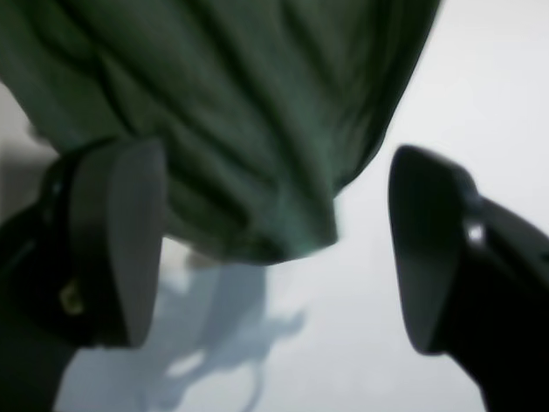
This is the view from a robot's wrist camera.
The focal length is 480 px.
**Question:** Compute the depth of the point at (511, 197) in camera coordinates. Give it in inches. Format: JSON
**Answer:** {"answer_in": 9.9}

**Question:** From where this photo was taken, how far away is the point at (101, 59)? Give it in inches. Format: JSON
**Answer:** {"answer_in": 6.4}

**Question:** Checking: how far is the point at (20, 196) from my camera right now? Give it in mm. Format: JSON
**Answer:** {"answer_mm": 179}

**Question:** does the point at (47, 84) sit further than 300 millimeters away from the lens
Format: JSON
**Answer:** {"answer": false}

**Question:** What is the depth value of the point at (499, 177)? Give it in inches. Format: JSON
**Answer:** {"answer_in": 9.6}

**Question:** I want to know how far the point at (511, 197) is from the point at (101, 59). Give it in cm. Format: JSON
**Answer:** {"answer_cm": 20.8}

